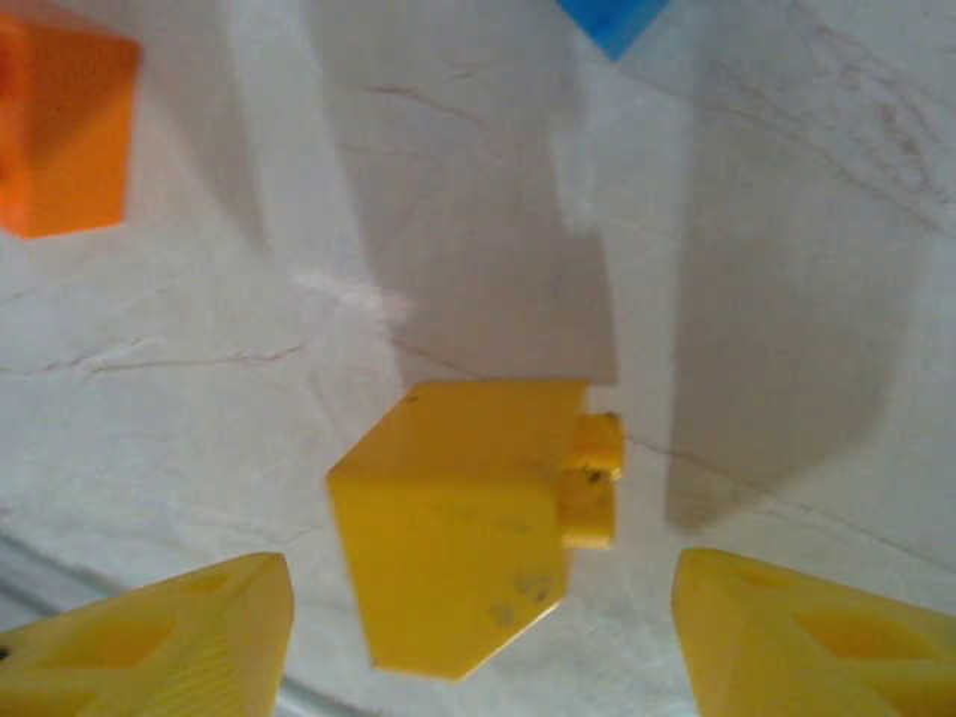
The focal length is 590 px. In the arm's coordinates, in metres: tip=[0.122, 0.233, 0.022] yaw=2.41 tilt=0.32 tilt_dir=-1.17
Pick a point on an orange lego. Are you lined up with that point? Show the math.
Orange lego: pixel (67, 70)
Spot straight below the gripper: (480, 581)
Gap right in the picture ≈ -0.062 m
Gap up in the picture ≈ 0.077 m
Picture right, in the arm's axes = (cos(yaw), sin(yaw)) = (cos(2.41), sin(2.41)) = (-0.744, 0.668)
Picture up, in the arm's axes = (-sin(yaw), cos(yaw)) = (-0.668, -0.744)
Move = gap right × picture right + gap up × picture up = -0.062 × (-0.744, 0.668) + 0.077 × (-0.668, -0.744) = (-0.005, -0.099) m
Goal = tip + move = (0.122, 0.233) + (-0.005, -0.099) = (0.117, 0.134) m
Distance to move = √((-0.005)² + (-0.099)²) = 0.099 m
Lined up (within 0.02 m)? 0.099 ≥ 0.02, so no
